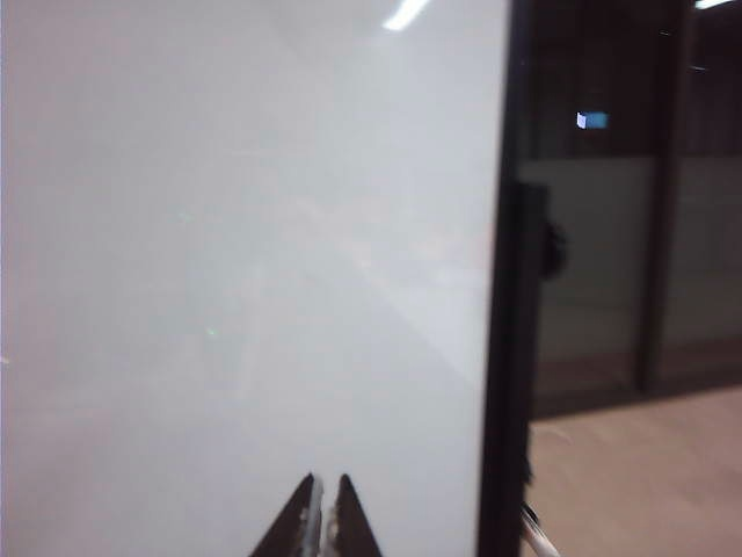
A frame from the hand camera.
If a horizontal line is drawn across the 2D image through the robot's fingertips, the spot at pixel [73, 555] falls below it.
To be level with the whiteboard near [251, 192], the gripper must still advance 10.5 inches.
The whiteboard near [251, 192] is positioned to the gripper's left.
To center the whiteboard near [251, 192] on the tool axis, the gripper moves 3.2 inches to the left and 2.1 inches down.
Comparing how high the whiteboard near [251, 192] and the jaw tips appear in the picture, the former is higher.
